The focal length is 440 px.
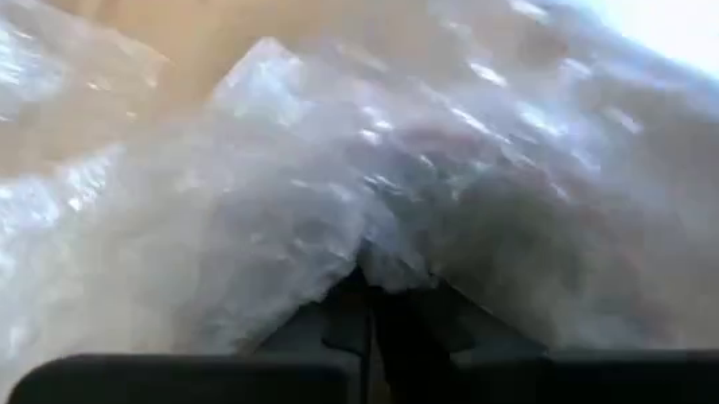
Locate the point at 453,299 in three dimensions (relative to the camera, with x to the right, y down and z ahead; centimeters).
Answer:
(1.6, 1.7, 7.6)

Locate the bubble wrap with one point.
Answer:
[362,241]

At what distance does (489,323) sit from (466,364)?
1.6 centimetres

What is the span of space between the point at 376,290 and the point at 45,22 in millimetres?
150

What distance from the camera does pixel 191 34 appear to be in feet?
0.503

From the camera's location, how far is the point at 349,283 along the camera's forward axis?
0.266ft

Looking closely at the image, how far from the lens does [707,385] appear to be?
36mm

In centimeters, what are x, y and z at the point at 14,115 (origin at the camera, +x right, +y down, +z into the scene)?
(-11.8, -2.9, 14.2)

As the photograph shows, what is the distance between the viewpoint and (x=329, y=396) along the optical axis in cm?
3.4

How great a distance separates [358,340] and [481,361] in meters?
0.018

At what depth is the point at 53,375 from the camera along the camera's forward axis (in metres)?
0.033

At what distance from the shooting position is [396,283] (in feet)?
0.273

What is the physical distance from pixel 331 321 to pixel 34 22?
15.6 cm

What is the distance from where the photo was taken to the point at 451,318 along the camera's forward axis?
0.068m

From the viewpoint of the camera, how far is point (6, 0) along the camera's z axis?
142mm
